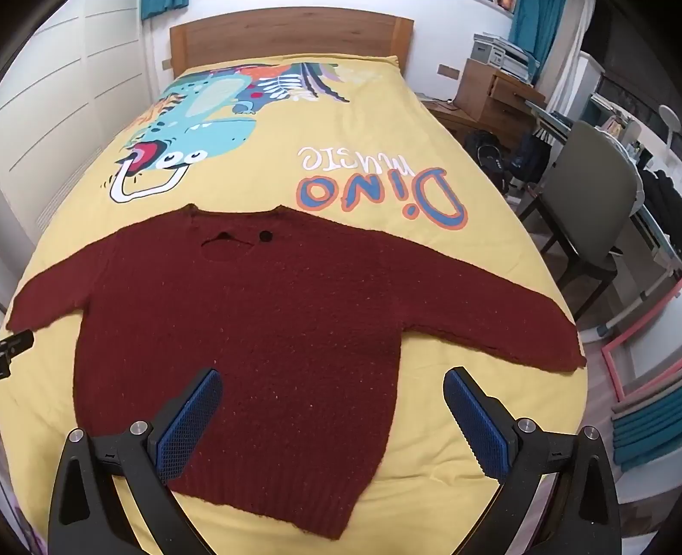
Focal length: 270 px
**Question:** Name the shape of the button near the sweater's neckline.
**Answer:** Round

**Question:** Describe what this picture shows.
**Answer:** A dark red knitted sweater is spread out on a bed with a yellow dinosaur-themed cover, with black gripper fingers in the foreground and a chair and desk to the right.

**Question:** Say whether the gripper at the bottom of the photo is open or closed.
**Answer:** Open

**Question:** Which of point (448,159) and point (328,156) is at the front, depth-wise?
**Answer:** point (328,156)

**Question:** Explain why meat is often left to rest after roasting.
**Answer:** Resting lets the juices settle back through the meat, so less runs out when it is cut.

